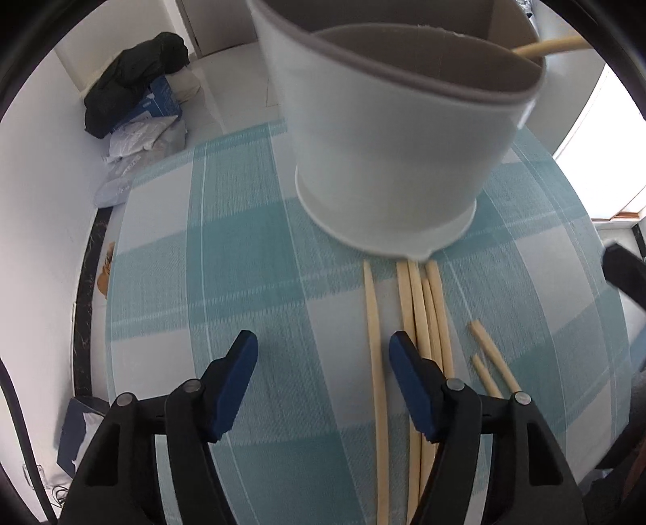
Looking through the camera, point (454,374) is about eleven centimetres away.
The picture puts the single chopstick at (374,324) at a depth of thirteen centimetres.
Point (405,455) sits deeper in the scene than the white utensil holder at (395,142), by four centimetres.
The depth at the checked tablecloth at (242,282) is fourteen centimetres.
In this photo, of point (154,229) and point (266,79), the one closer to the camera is point (154,229).
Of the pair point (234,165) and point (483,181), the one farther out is point (234,165).
